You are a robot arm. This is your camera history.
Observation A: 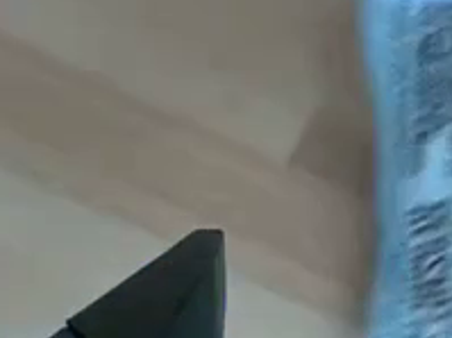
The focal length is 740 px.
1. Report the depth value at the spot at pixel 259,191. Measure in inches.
5.6 in.
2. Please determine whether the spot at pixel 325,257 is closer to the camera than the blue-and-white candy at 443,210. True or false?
False.
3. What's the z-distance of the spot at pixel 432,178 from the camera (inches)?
4.7 in.
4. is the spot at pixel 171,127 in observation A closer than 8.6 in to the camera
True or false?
True.
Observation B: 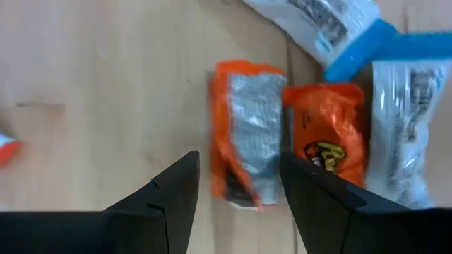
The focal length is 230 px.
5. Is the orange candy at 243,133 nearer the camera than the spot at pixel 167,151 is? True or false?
True.
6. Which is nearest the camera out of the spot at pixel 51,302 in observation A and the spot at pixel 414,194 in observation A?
The spot at pixel 414,194 in observation A.
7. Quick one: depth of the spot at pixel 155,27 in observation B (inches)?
5.1 in.
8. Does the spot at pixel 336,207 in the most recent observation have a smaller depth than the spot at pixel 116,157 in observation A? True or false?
True.
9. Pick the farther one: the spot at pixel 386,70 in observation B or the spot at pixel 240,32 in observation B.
The spot at pixel 240,32 in observation B.
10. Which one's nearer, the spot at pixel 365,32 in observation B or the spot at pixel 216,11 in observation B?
The spot at pixel 365,32 in observation B.
